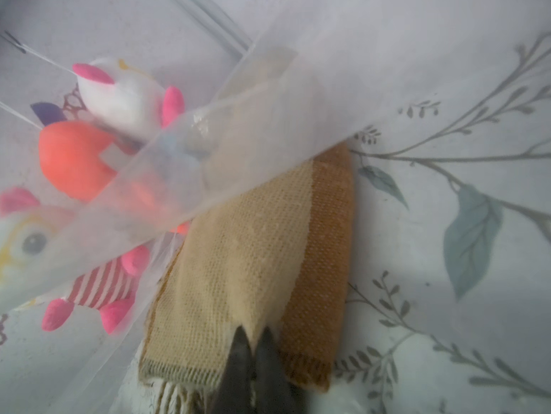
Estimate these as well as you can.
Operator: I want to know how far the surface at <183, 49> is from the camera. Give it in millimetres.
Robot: About 408 mm
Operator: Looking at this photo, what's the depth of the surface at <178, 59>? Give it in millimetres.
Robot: About 405 mm
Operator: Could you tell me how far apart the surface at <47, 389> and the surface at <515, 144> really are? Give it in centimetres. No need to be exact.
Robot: About 59 cm
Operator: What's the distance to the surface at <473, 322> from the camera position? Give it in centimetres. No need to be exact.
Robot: About 9 cm
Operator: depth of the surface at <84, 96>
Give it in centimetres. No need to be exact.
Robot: About 29 cm
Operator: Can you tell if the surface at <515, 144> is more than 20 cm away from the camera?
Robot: No
